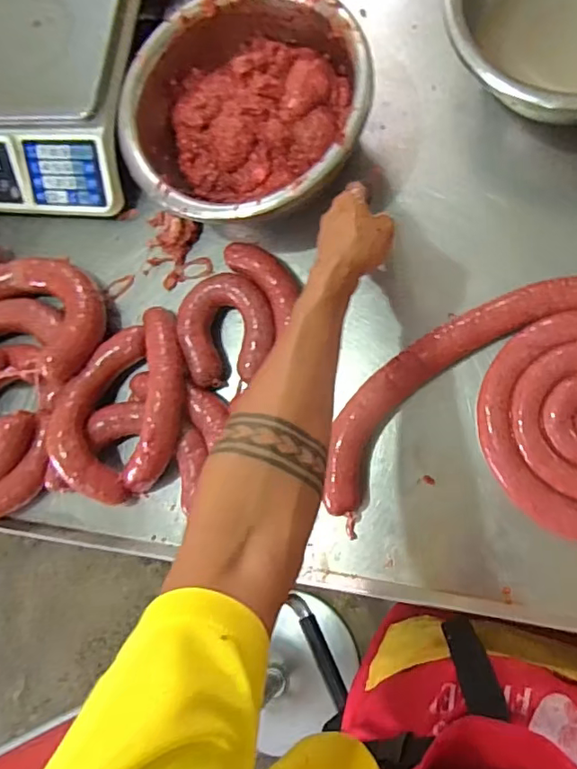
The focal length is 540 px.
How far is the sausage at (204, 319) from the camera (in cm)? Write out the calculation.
Edges: (219, 273), (219, 387)
Actual size ≈ 13.8 cm
Apparent size = 387 - 273 = 114 px
Distance = focal length · actual size / apparent size = 540 · 13.8 / 114 = 65.4 cm
